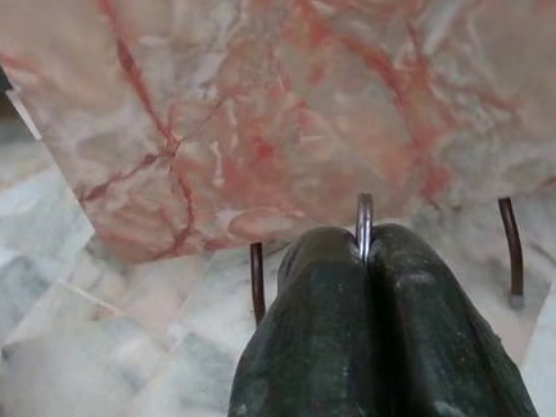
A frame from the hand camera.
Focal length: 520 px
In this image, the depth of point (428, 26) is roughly 60 cm.
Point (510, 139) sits 71 cm from the camera.
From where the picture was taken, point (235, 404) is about 6 cm away.
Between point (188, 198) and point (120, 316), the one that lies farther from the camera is point (120, 316).
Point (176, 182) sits 72 cm from the camera.
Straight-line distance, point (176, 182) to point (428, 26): 38 cm.
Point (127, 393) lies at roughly 93 cm from the camera.
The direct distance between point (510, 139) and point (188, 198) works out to 46 cm.
